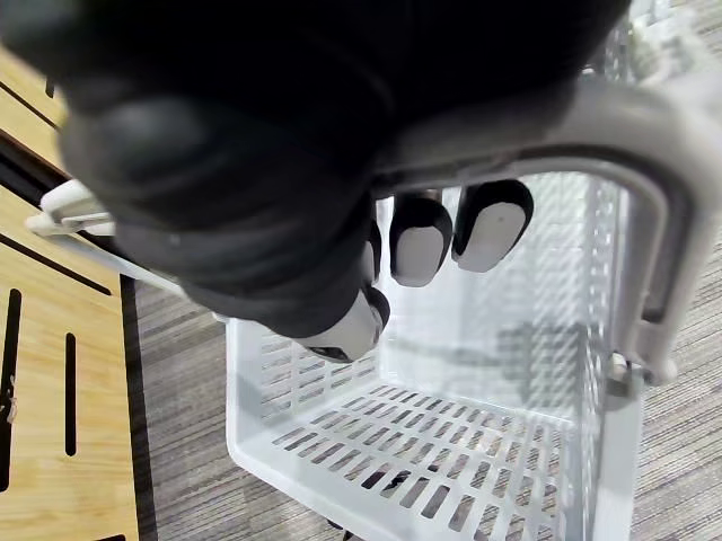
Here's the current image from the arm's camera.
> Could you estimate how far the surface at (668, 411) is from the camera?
516 millimetres.
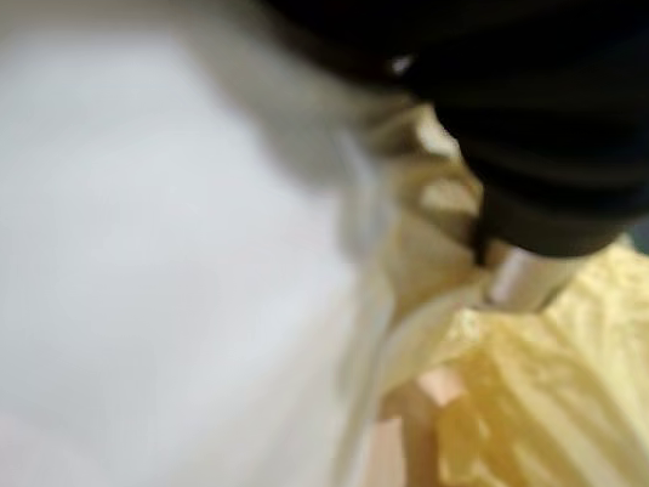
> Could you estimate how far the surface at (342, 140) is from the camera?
84 millimetres.
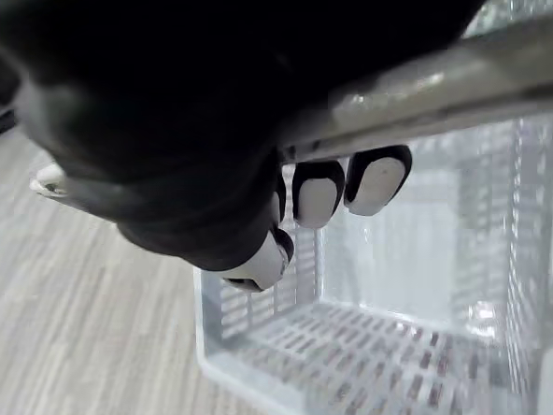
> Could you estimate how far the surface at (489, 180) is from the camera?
277 millimetres.
